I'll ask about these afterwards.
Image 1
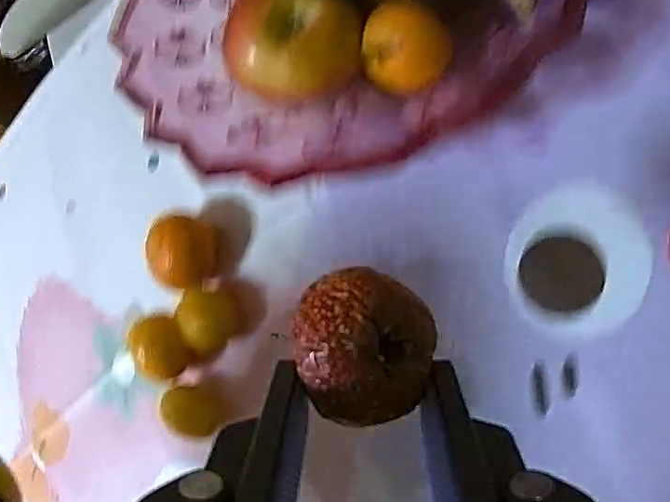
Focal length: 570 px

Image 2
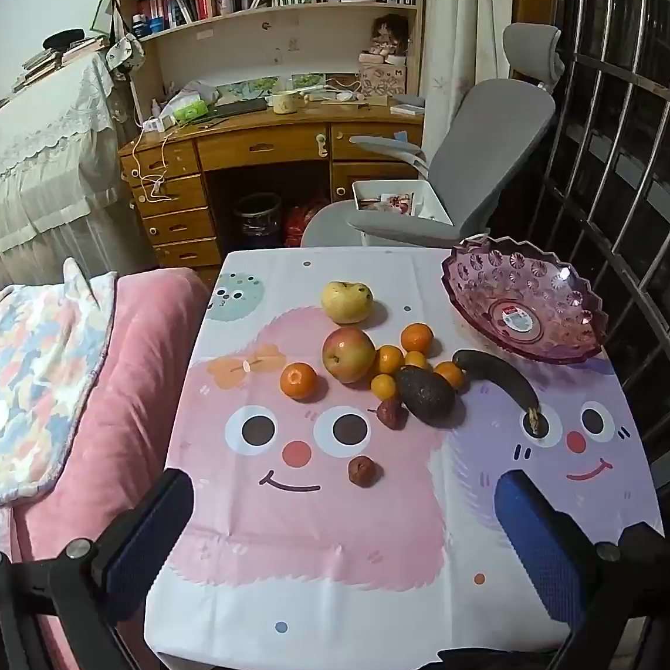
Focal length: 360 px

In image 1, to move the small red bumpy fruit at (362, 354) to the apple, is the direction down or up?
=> up
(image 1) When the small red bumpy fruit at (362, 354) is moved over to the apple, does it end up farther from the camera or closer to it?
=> farther
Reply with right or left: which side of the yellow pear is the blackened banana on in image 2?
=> right
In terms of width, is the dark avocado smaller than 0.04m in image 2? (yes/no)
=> no
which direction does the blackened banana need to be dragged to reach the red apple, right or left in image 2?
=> left
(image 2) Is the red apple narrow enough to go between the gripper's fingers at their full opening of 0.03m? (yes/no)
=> no
